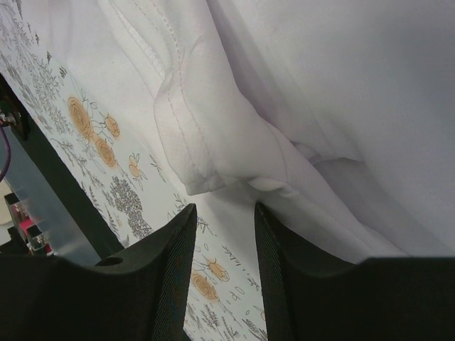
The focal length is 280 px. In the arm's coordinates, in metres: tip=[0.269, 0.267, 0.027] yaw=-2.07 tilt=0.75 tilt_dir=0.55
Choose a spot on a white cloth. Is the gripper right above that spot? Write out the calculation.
White cloth: at (346, 78)
Spot straight below the gripper: (238, 199)
Offset right in the picture ~ 0.045 m
Offset up in the picture ~ 0.072 m
Picture right, in the arm's axes = (cos(yaw), sin(yaw)) = (cos(-2.07), sin(-2.07)) = (-0.479, -0.878)
Picture up, in the arm's axes = (-sin(yaw), cos(yaw)) = (0.878, -0.479)
Move = offset right * picture right + offset up * picture up = 0.045 * (-0.479, -0.878) + 0.072 * (0.878, -0.479) = (0.042, -0.074) m
Goal = tip + move = (0.269, 0.267) + (0.042, -0.074) = (0.311, 0.193) m
Distance to move = sqrt(0.042**2 + (-0.074)**2) = 0.085 m
Lined up (within 0.02 m)? 0.085 >= 0.02, so no
